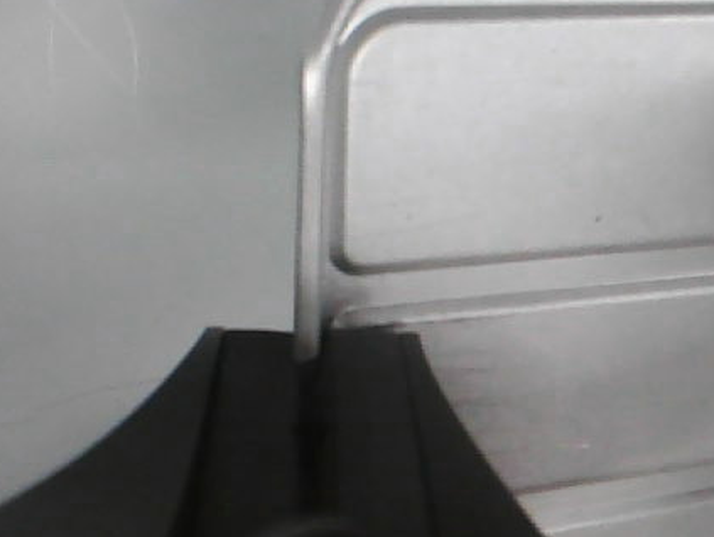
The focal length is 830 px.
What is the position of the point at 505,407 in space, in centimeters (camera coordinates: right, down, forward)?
(2.6, 2.4, 15.2)

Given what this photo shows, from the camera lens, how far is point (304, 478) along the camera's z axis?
92mm

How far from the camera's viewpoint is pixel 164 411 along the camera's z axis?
94 mm

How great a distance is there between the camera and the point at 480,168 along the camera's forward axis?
13.7 centimetres

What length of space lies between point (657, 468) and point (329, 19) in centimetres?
10.7

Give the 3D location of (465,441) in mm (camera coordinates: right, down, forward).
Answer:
(12, 19, 95)

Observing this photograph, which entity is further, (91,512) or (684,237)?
(684,237)

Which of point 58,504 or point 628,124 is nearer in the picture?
point 58,504

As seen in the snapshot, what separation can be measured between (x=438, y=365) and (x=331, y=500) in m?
0.06

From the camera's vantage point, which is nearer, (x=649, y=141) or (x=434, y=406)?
(x=434, y=406)

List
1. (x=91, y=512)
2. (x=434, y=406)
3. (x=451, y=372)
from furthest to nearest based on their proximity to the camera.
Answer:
(x=451, y=372) → (x=434, y=406) → (x=91, y=512)

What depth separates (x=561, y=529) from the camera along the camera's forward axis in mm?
163

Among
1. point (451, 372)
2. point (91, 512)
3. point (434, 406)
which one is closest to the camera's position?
point (91, 512)

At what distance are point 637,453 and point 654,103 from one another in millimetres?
66

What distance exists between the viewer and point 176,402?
9.6cm

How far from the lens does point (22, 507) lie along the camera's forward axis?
0.07 meters

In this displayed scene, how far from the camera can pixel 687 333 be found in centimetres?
16.1

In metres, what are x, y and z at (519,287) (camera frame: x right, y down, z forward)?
(0.028, 0.003, 0.146)

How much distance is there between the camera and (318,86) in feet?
0.39

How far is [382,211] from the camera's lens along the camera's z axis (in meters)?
0.13

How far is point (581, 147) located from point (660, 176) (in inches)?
0.66

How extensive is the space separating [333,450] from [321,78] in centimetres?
5.5

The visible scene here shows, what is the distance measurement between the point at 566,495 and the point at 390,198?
0.07 meters
